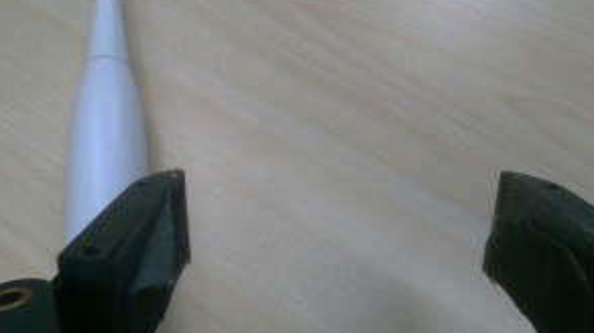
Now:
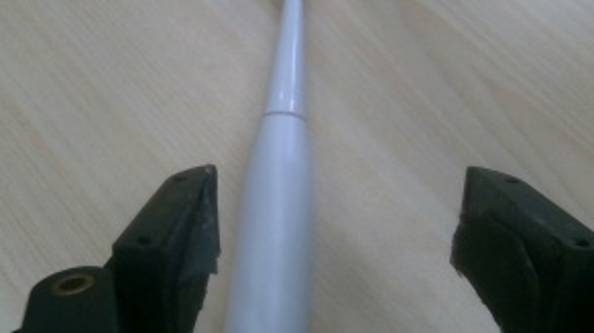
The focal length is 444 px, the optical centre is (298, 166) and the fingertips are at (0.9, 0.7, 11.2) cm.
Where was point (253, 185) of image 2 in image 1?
[79, 124]
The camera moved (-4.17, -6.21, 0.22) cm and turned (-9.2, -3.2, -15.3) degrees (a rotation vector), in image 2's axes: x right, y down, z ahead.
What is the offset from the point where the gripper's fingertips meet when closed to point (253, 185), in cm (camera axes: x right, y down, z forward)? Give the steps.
Same point in image 1: (79, 124)
Lens distortion: small
Corrected for the turn = (79, 124) rotated by (9.2, 3.2, 15.3) degrees = (129, -2)
Shift in y = -2 - 185 = -187 px
Pixels from centre = -2 - 166 = -168 px
Depth = (focal length × move down - pixels from centre × move ahead) / shift = (444 × (-6.21) - (-168) × 0.22) / (-187) = (-2757.24 - (-36.96)) / (-187) = -2720.28 / (-187) = 14.5 cm
Right of the camera = (x - centre x) × depth / focal length = (253 - 298) × 14.5 / 444 = -1.5 cm
Down from the camera = (y - centre y) × depth / focal length = (185 - 166) × 14.5 / 444 = 0.6 cm
Offset = (right, down, depth) - fingertips = (-1.5, 0.6, 14.5) - (0.9, 0.7, 11.2) = (-2.4, -0.1, 3.3) cm
Would closing now pinch that exact spot? no
